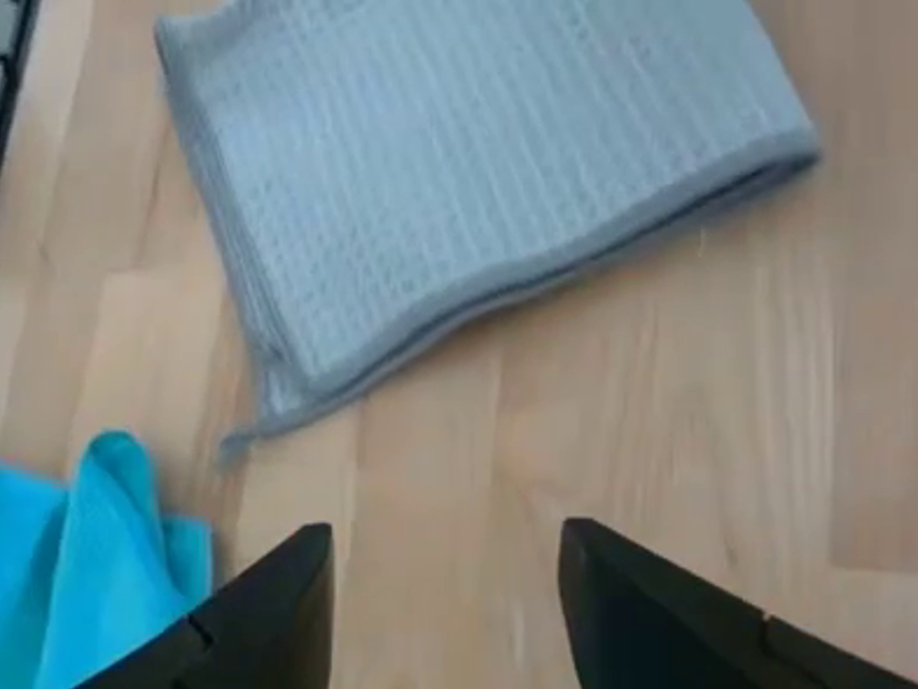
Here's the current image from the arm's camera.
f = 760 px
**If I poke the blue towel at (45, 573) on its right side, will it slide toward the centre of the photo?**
no

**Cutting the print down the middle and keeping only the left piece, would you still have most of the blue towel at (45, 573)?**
yes

